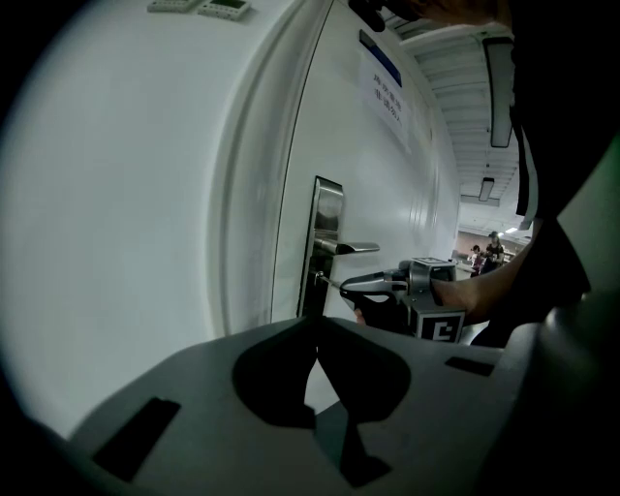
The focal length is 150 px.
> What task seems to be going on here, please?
Using a key in a door lock
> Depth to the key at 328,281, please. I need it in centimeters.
31.2 centimetres
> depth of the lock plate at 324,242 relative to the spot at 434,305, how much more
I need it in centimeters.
14.7 centimetres
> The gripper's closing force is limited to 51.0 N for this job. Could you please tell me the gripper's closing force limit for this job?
The closing force limit is 51.0 N.
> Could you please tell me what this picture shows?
A hand-held gripper is working at the lock of a white door, seen through a wide-angle camera with another gripper's dark jaws in the foreground.
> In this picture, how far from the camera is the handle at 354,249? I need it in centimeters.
26.0 centimetres
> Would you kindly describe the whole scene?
A white door with a metal lever handle and lock plate stands beside a white wall, and a printed notice is fixed to the door. A person's arm reaches in from the right with a gripper that is at the lock, while the dark jaws of the camera's own gripper fill the bottom of the view. In the background there are a few people and a pale ceiling with lights.
